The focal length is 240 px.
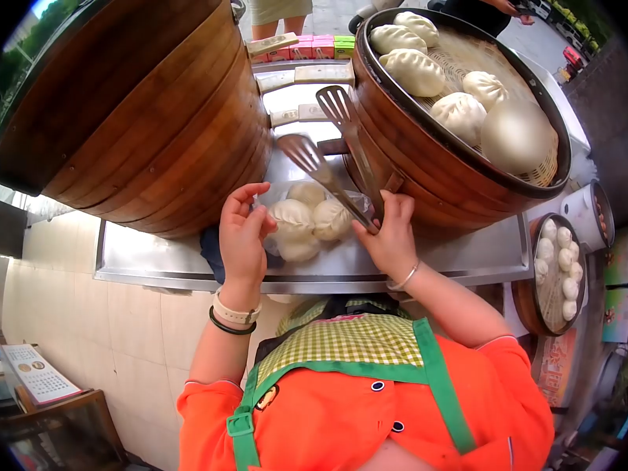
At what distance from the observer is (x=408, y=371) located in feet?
0.590

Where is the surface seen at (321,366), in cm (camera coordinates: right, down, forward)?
(0.7, 11.7, 19.4)

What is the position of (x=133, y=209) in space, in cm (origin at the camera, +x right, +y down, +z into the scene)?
(-25.8, -4.0, 27.1)

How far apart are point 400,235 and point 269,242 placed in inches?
8.46

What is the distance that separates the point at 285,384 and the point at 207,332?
0.154 m

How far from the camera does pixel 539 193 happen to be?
0.203 meters

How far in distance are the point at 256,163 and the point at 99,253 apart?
1.752 ft

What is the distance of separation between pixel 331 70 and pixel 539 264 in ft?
2.493

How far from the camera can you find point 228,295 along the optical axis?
0.895 feet

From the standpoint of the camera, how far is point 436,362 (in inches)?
7.06

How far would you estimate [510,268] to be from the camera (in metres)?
0.459

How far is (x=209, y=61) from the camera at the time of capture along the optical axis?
202 mm

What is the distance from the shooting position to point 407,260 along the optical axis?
12.59 inches

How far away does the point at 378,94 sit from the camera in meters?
0.246

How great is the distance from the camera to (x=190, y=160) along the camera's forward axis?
27.3 centimetres

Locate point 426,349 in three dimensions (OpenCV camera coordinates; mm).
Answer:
(111, 111, 199)
